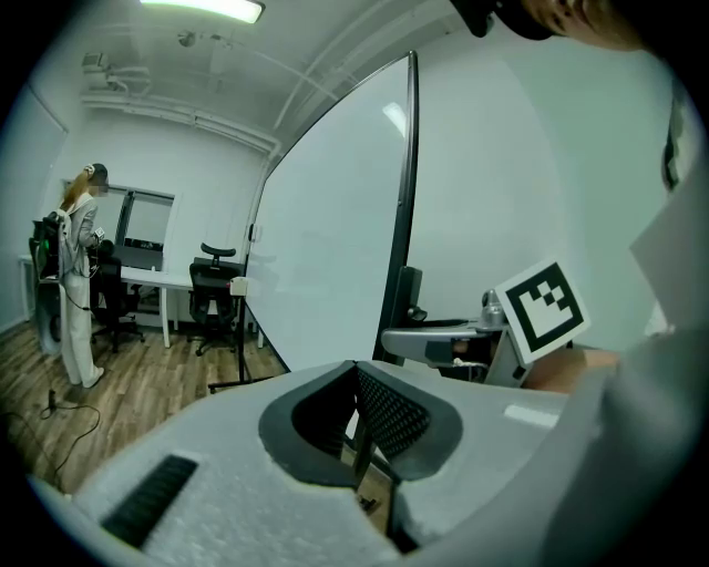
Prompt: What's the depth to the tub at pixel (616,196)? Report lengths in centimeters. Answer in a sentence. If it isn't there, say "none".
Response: none

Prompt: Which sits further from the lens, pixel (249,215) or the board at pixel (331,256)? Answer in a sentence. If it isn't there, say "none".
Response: As for the board at pixel (331,256) and pixel (249,215), the farther away is pixel (249,215).

